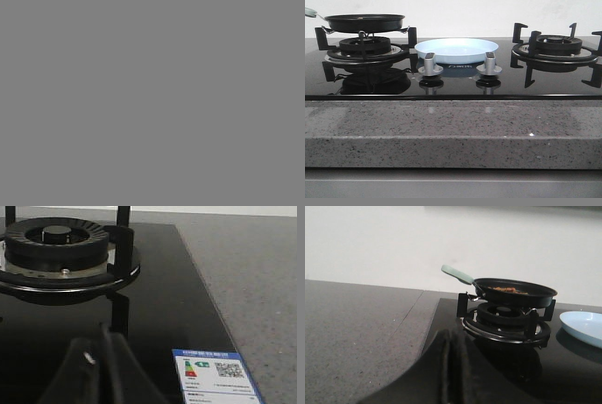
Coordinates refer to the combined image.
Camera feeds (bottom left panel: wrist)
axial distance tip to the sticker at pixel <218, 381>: 4.9 in
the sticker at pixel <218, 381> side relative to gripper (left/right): right
